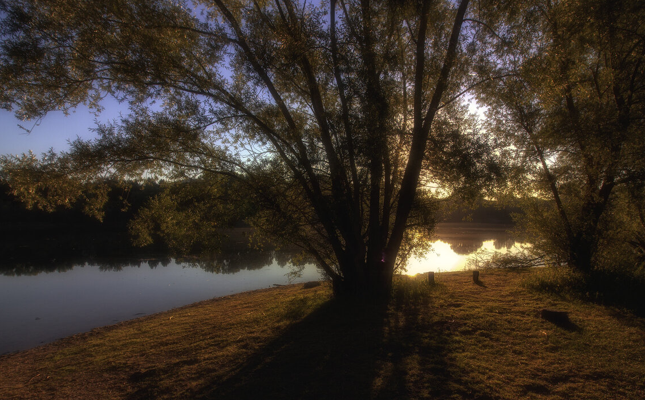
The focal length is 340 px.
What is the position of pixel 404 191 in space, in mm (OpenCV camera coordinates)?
(1871, -187, 7705)

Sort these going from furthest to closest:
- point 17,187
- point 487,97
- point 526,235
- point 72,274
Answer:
point 72,274 → point 526,235 → point 487,97 → point 17,187

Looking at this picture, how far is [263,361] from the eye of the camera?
5.36 metres

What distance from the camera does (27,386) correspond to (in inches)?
224

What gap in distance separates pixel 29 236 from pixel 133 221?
124 feet

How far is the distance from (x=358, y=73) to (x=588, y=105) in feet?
20.2

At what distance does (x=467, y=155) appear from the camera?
7.46m

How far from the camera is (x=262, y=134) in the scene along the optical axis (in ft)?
27.7

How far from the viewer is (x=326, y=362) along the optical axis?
5115 millimetres

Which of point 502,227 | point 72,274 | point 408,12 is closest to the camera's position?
point 408,12

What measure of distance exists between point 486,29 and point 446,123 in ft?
8.79

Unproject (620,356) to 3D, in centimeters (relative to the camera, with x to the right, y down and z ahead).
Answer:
(422, 223, 479)

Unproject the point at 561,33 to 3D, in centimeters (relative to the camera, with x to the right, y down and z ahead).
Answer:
(565, -394, 802)

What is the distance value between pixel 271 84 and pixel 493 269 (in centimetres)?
1055

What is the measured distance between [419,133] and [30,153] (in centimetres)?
818

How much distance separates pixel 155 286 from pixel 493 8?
16.7 metres

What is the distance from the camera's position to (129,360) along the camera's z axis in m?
6.29

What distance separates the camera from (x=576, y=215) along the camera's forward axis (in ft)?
30.5

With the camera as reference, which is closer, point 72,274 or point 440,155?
point 440,155

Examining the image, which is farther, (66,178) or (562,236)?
(562,236)

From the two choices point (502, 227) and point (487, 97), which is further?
point (502, 227)

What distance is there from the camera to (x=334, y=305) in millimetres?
8130

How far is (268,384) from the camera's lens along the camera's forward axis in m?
4.57
